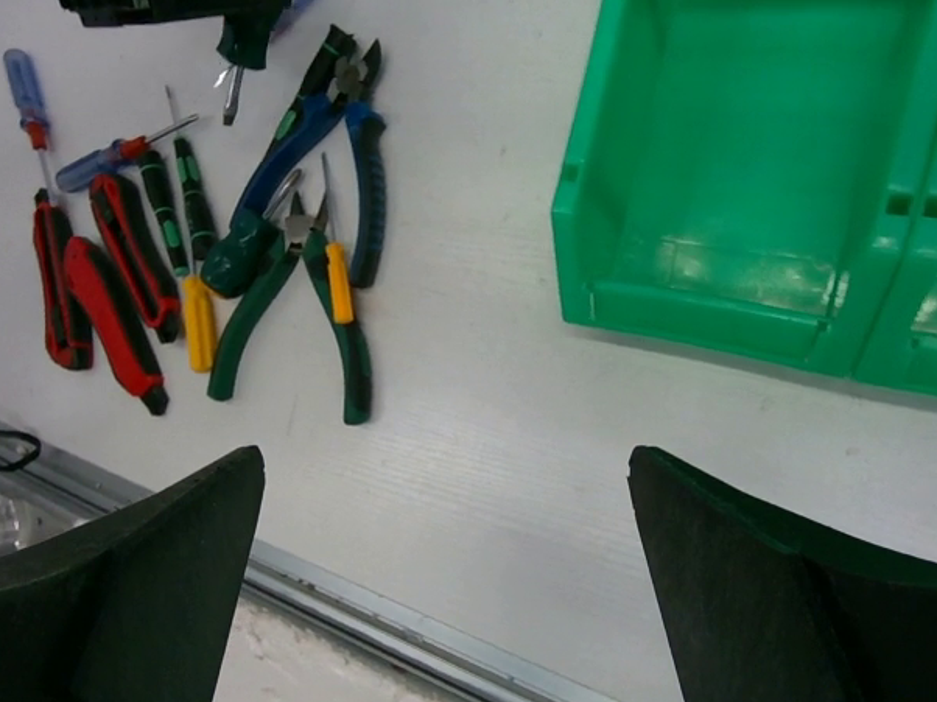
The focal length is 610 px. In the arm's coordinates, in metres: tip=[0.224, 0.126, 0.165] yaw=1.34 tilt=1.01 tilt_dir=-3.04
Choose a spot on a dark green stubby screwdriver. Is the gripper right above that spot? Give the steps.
Dark green stubby screwdriver: pixel (196, 204)
Spot straight below the gripper: (608, 437)
Gap right in the picture ≈ -0.275 m
Gap up in the picture ≈ 0.158 m
Picture right, in the arm's axes = (cos(yaw), sin(yaw)) = (cos(1.34), sin(1.34)) = (0.229, 0.973)
Picture up, in the arm's axes = (-sin(yaw), cos(yaw)) = (-0.973, 0.229)
Move = gap right * picture right + gap up * picture up = -0.275 * (0.229, 0.973) + 0.158 * (-0.973, 0.229) = (-0.217, -0.231) m
Target = tip + move = (0.224, 0.126) + (-0.217, -0.231) = (0.007, -0.105) m
Distance to move = sqrt((-0.217)^2 + (-0.231)^2) = 0.317 m
Lined up (within 0.02 m)? 0.317 >= 0.02, so no
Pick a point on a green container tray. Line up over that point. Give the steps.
Green container tray: pixel (749, 196)
Spot straight below the gripper: (608, 437)
Gap right in the picture ≈ 0.070 m
Gap up in the picture ≈ 0.110 m
Picture right, in the arm's axes = (cos(yaw), sin(yaw)) = (cos(1.34), sin(1.34)) = (0.229, 0.973)
Picture up, in the arm's axes = (-sin(yaw), cos(yaw)) = (-0.973, 0.229)
Move = gap right * picture right + gap up * picture up = 0.070 * (0.229, 0.973) + 0.110 * (-0.973, 0.229) = (-0.091, 0.093) m
Target = tip + move = (0.224, 0.126) + (-0.091, 0.093) = (0.133, 0.219) m
Distance to move = sqrt((-0.091)^2 + 0.093^2) = 0.130 m
Lined up already (within 0.02 m)? 0.130 >= 0.02, so no
